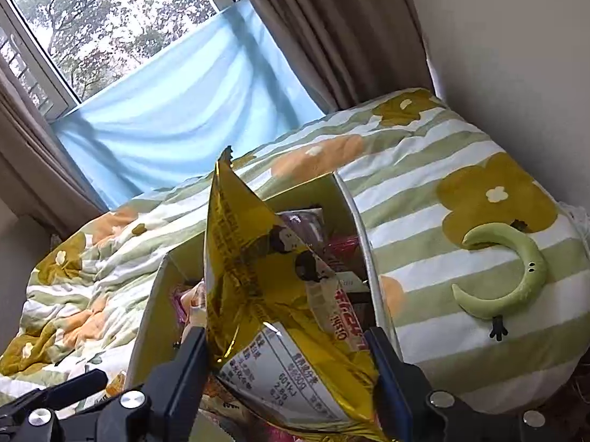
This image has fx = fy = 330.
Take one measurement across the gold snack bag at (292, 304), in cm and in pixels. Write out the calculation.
Real span ≈ 5.0 cm
Edges: (207, 337), (340, 286)
Span in pixels = √((340 - 207)² + (337 - 286)²) = 142 px
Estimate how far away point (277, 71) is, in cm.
127.5
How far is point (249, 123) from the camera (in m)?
1.411
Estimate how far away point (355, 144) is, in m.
0.884
